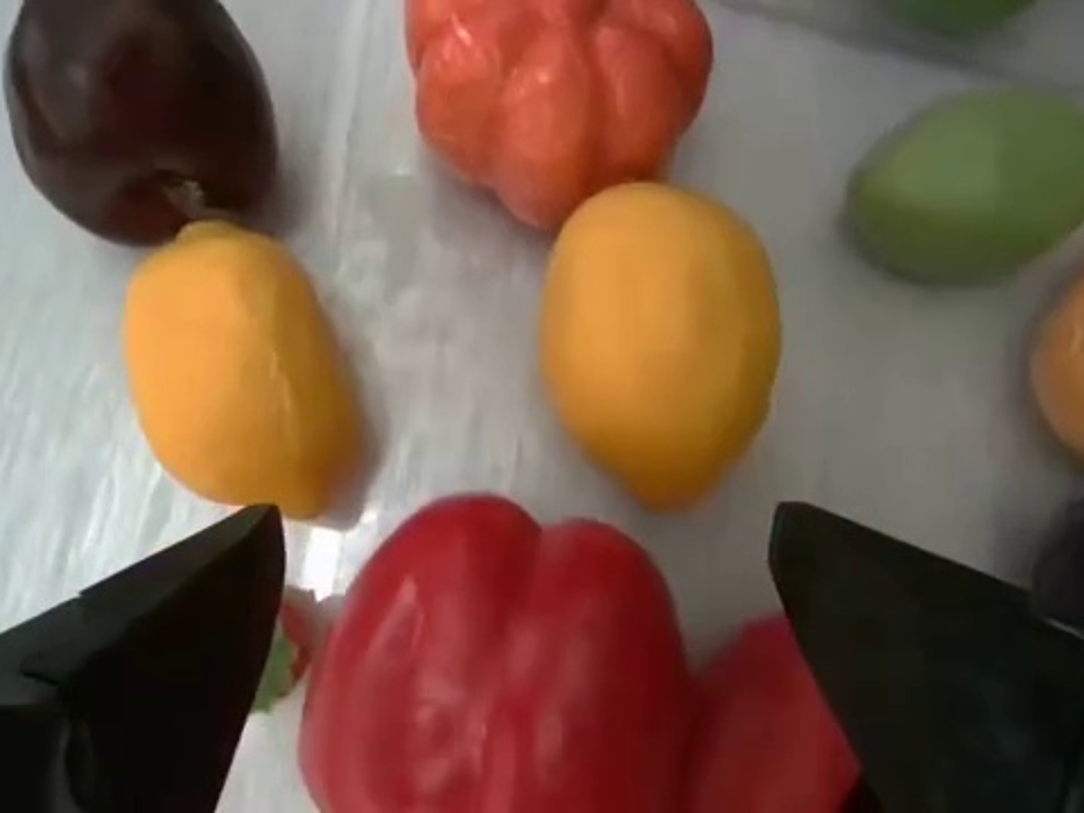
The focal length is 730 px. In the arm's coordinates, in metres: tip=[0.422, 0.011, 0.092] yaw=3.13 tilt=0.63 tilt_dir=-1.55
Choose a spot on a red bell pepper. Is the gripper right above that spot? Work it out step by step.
Red bell pepper: pixel (500, 665)
Spot straight below the gripper: (517, 559)
Gap right in the picture ≈ -0.004 m
Gap up in the picture ≈ -0.019 m
Picture right, in the arm's axes = (cos(yaw), sin(yaw)) = (cos(3.13), sin(3.13)) = (-1.000, 0.012)
Picture up, in the arm's axes = (-sin(yaw), cos(yaw)) = (-0.012, -1.000)
Move = gap right × picture right + gap up × picture up = -0.004 × (-1.000, 0.012) + (-0.019) × (-0.012, -1.000) = (0.004, 0.019) m
New position = tip + move = (0.422, 0.011) + (0.004, 0.019) = (0.426, 0.030) m
Length of the move = √(0.004² + 0.019²) = 0.019 m
Lined up (within 0.02 m)? 0.019 < 0.02, so yes
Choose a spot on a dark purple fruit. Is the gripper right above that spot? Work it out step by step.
Dark purple fruit: pixel (138, 114)
Spot straight below the gripper: (517, 559)
Gap right in the picture ≈ -0.086 m
Gap up in the picture ≈ 0.104 m
Picture right, in the arm's axes = (cos(yaw), sin(yaw)) = (cos(3.13), sin(3.13)) = (-1.000, 0.012)
Picture up, in the arm's axes = (-sin(yaw), cos(yaw)) = (-0.012, -1.000)
Move = gap right × picture right + gap up × picture up = -0.086 × (-1.000, 0.012) + 0.104 × (-0.012, -1.000) = (0.085, -0.105) m
New position = tip + move = (0.422, 0.011) + (0.085, -0.105) = (0.507, -0.094) m
Length of the move = √(0.085² + (-0.105)²) = 0.135 m
Lined up (within 0.02 m)? 0.135 ≥ 0.02, so no
